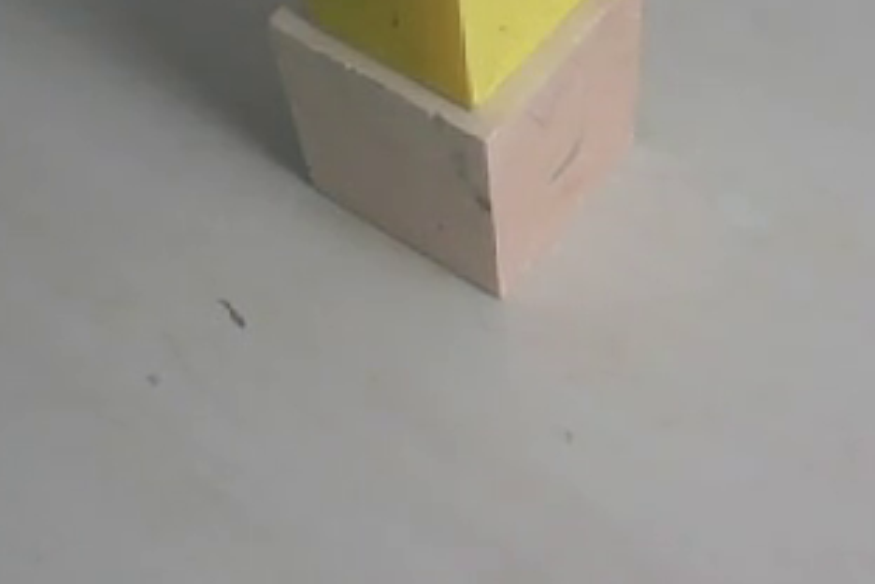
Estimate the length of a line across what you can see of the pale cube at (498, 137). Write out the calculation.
Real span ≈ 10.8 cm
Opposite edges: (308, 164), (635, 119)
Span in the image = √((635 − 308)² + (164 − 119)²) = 330 px
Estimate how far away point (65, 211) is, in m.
0.462
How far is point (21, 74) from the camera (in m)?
0.493
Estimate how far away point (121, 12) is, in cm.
50.8
